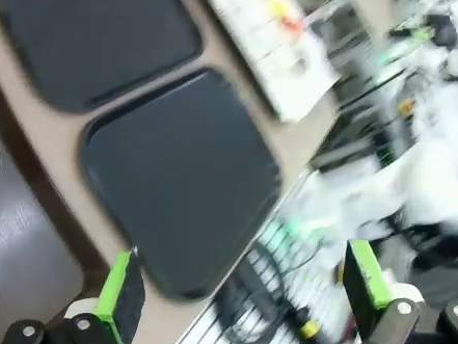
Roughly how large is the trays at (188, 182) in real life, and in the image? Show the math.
Real size ≈ 26.7 cm
Edge pixels: (139, 100), (235, 260)
Size in the image = sqrt((235 - 139)^2 + (260 - 100)^2) = 187 px
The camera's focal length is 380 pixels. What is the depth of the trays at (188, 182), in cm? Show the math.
Depth = focal length * real size / size in the image = 380 * 26.7 / 187 = 54.3 cm
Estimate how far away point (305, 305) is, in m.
0.875
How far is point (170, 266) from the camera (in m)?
0.449
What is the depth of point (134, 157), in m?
0.472
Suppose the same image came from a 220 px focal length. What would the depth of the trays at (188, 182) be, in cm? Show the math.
Depth = focal length * real size / size in the image = 220 * 26.7 / 187 = 31.4 cm
